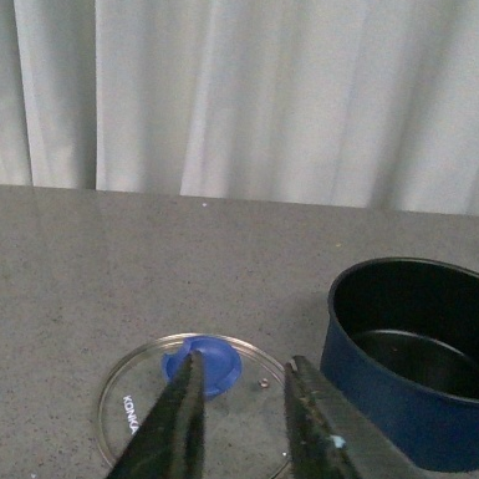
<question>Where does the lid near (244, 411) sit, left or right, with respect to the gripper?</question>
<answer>right</answer>
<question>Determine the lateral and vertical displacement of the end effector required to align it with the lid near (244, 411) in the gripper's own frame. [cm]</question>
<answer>3.1 cm to the right, then 23.2 cm down</answer>
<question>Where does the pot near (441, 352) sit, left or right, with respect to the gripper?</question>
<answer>right</answer>
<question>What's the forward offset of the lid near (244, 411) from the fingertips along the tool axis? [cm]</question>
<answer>21.0 cm</answer>
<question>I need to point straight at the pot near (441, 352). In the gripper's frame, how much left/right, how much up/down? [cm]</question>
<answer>22.0 cm to the right, then 23.0 cm down</answer>
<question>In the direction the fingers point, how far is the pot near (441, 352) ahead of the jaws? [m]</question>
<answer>0.280 m</answer>
